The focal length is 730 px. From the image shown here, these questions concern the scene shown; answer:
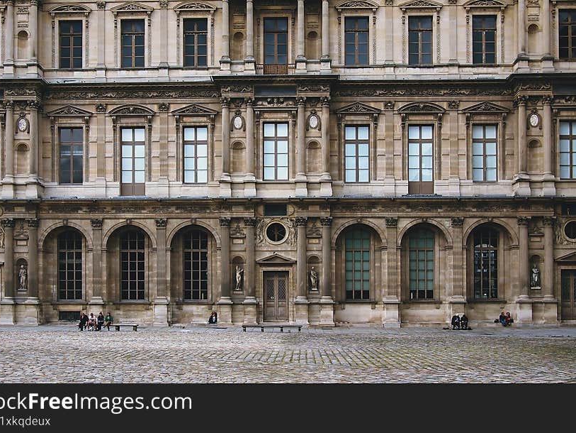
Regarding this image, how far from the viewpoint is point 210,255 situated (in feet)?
127

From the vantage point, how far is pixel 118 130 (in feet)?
128

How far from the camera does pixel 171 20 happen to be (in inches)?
1542

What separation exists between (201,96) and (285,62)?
15.9 feet

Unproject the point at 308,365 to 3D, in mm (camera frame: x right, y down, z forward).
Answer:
(585, 4224, 20853)

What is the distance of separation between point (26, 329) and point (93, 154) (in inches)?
382

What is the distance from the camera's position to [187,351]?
2500 centimetres

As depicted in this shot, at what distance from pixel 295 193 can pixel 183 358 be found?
54.9ft

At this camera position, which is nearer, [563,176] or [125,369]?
[125,369]

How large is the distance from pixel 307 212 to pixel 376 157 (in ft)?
15.6

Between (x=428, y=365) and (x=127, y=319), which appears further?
(x=127, y=319)

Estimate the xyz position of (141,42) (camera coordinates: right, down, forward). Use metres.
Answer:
(-7.91, -9.38, 39.40)

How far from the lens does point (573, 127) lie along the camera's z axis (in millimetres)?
38762

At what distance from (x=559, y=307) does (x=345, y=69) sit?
54.4ft

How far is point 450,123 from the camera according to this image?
127ft

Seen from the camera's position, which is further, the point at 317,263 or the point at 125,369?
the point at 317,263

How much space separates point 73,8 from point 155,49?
16.2 feet

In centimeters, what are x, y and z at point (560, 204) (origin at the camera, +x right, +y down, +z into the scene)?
(1416, -61, 3822)

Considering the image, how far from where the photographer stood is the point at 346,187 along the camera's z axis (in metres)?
38.6

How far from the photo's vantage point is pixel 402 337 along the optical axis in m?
31.9

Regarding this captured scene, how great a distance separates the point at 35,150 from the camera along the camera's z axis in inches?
1502
